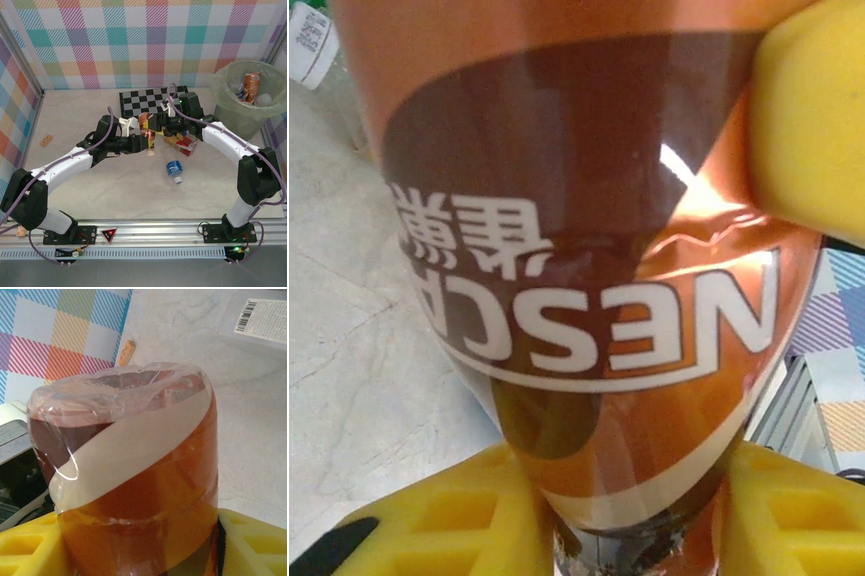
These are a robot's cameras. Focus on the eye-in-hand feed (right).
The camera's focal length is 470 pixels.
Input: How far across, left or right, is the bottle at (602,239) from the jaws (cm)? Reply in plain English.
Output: 0.3 cm to the left, approximately.
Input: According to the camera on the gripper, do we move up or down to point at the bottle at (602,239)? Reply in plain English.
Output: Should be up.
